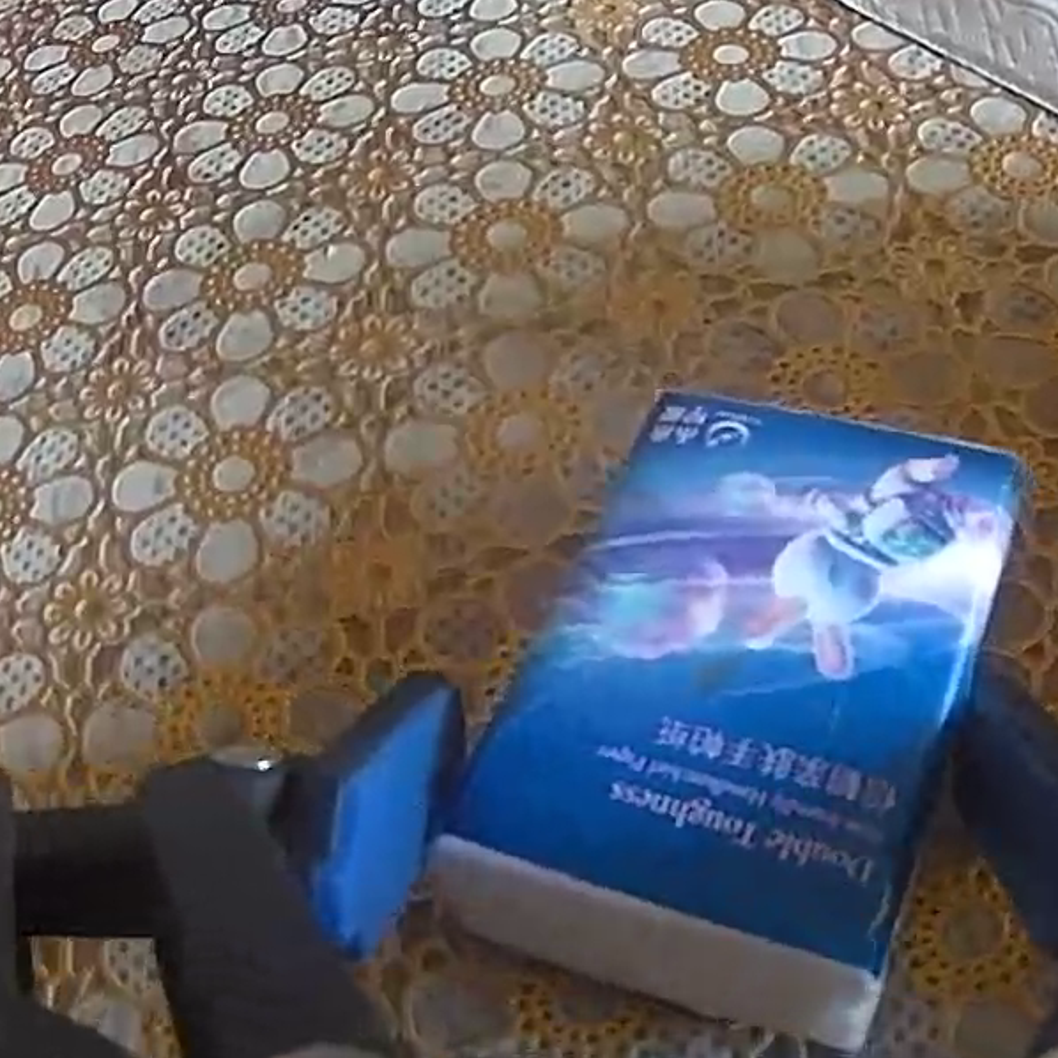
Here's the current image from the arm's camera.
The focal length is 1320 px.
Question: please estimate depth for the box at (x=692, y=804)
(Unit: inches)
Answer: ~5.1 inches

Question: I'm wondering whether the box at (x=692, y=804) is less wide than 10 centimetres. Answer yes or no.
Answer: yes

